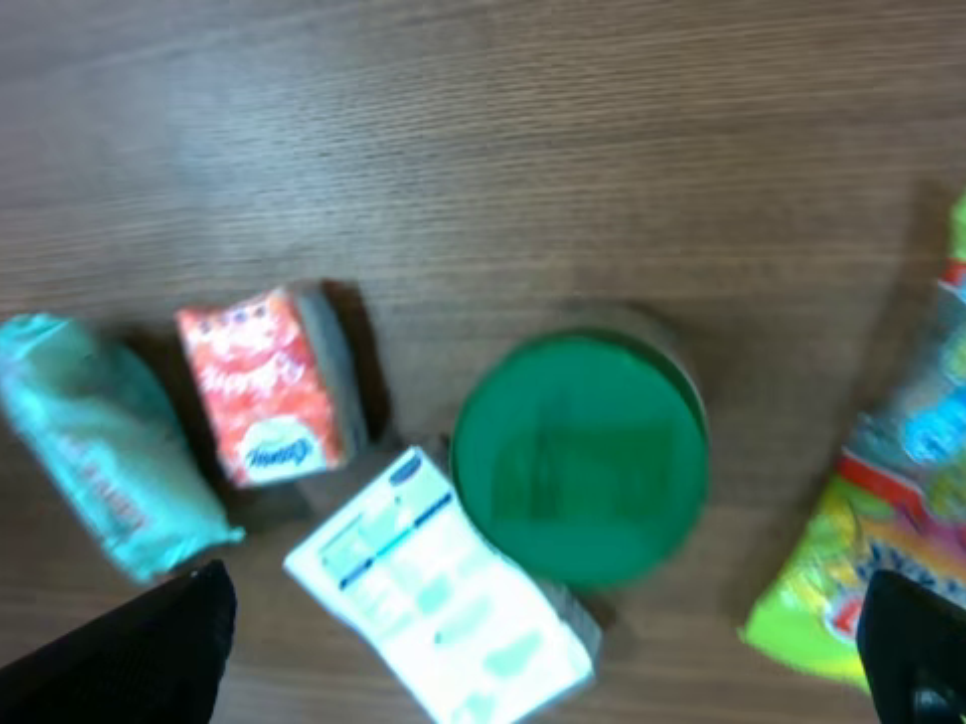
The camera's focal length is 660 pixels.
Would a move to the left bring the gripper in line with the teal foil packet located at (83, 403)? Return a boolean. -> True
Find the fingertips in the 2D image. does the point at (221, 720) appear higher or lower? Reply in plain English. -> In the 2D image, the point at (221, 720) appears lower than the fingertips.
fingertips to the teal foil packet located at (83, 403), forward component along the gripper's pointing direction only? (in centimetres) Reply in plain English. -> Measured along the approach axis, the fingertips are short of the teal foil packet located at (83, 403) by 13.9 centimetres.
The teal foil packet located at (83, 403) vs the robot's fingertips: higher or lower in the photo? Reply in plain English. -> In the photo, the teal foil packet located at (83, 403) appears higher than the robot's fingertips.
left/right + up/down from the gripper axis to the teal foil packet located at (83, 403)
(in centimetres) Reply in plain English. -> To line the gripper up with the teal foil packet located at (83, 403) in its own frame, it should move 17.3 centimetres left and 4.4 centimetres down.
